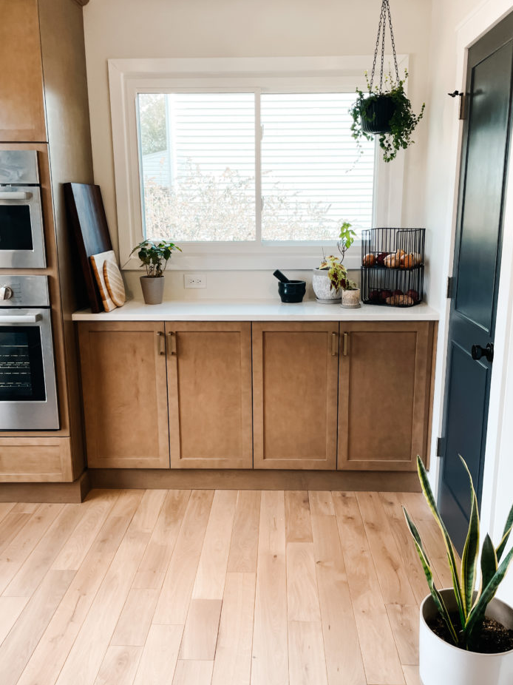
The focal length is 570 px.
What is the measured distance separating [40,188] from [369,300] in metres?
1.68

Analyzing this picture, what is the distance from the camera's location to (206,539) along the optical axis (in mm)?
2540

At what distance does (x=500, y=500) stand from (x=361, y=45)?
2.29 meters

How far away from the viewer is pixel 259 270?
3.16 meters

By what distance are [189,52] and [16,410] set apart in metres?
2.00

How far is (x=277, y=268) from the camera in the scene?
316 cm

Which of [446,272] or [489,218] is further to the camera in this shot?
[446,272]

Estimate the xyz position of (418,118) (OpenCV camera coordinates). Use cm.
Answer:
(79, -108, 274)

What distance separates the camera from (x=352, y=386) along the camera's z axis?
2.81 metres

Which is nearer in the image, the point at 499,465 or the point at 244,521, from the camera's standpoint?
the point at 499,465

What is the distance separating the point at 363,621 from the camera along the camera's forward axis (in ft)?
6.62

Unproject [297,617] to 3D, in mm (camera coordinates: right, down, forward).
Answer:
(147, 985, 2050)

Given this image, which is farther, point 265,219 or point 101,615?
point 265,219

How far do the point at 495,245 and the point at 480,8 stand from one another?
0.91 meters

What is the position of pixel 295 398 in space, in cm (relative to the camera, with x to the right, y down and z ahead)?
(19, 28, 285)

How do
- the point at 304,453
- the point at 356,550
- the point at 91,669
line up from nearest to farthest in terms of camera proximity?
the point at 91,669 < the point at 356,550 < the point at 304,453

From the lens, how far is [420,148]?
2.94 meters

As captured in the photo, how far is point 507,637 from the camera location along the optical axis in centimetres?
164

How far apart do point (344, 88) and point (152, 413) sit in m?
1.95

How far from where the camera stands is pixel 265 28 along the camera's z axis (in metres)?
2.89

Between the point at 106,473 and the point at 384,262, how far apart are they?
182 cm

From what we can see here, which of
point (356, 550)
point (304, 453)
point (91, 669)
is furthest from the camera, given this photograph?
point (304, 453)

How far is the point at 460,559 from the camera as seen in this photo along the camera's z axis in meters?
2.38
